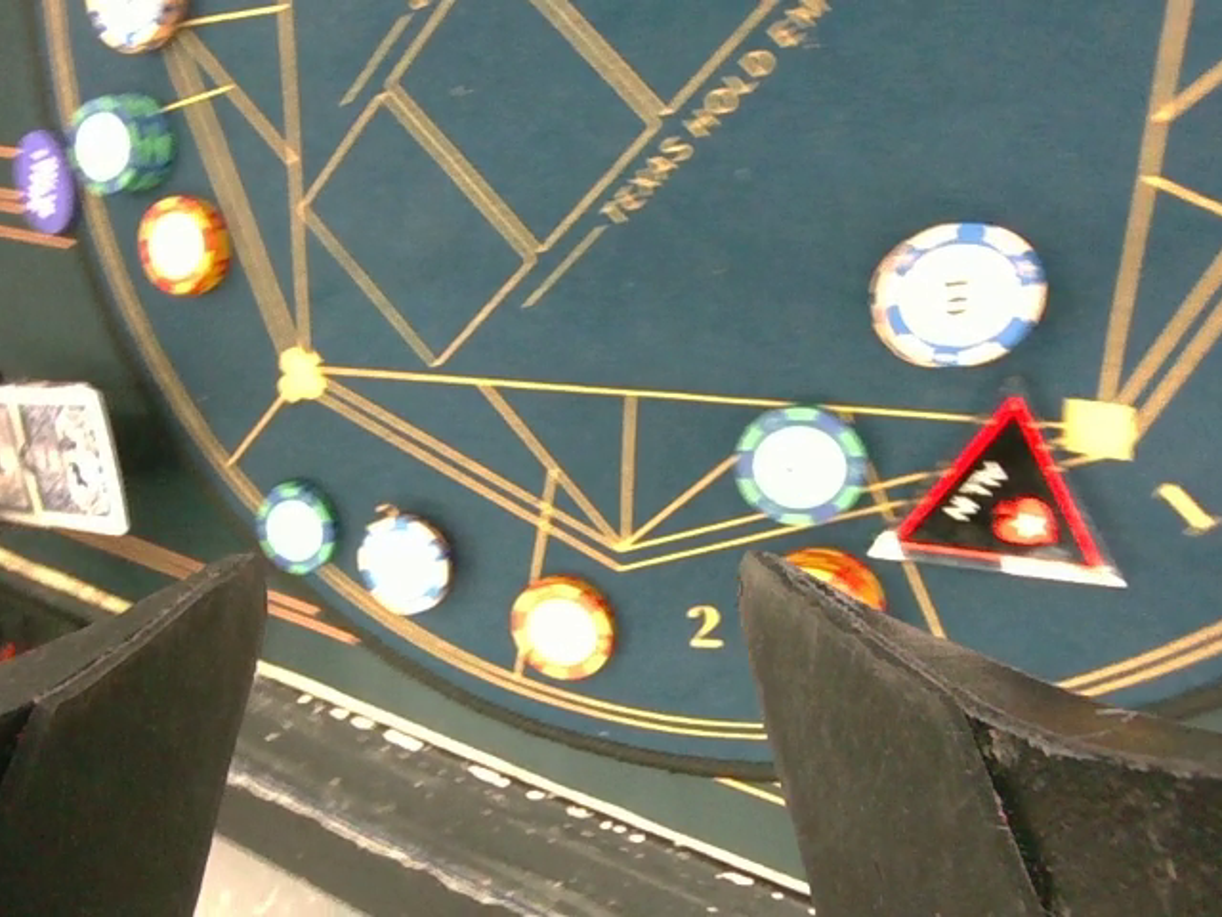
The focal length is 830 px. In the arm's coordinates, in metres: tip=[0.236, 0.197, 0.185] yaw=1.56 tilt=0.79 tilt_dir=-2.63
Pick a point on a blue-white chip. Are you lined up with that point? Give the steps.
Blue-white chip: pixel (957, 285)
Going straight down, the gripper lands at: (708, 479)
Gap right in the picture ≈ 0.073 m
Gap up in the picture ≈ 0.064 m
Picture right, in the arm's axes = (cos(yaw), sin(yaw)) = (cos(1.56), sin(1.56)) = (0.011, 1.000)
Picture up, in the arm's axes = (-sin(yaw), cos(yaw)) = (-1.000, 0.011)
Move = gap right × picture right + gap up × picture up = 0.073 × (0.011, 1.000) + 0.064 × (-1.000, 0.011) = (-0.063, 0.074) m
Target = tip + move = (0.236, 0.197) + (-0.063, 0.074) = (0.173, 0.271) m
Distance to move = √((-0.063)² + 0.074²) = 0.097 m
Lined up (within 0.02 m)? 0.097 ≥ 0.02, so no
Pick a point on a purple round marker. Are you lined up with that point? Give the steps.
Purple round marker: pixel (41, 153)
Going straight down, the gripper lands at: (708, 479)
Gap right in the picture ≈ -0.317 m
Gap up in the picture ≈ 0.140 m
Picture right, in the arm's axes = (cos(yaw), sin(yaw)) = (cos(1.56), sin(1.56)) = (0.011, 1.000)
Picture up, in the arm's axes = (-sin(yaw), cos(yaw)) = (-1.000, 0.011)
Move = gap right × picture right + gap up × picture up = -0.317 × (0.011, 1.000) + 0.140 × (-1.000, 0.011) = (-0.143, -0.315) m
Target = tip + move = (0.236, 0.197) + (-0.143, -0.315) = (0.093, -0.118) m
Distance to move = √((-0.143)² + (-0.315)²) = 0.346 m
Lined up (within 0.02 m)? 0.346 ≥ 0.02, so no
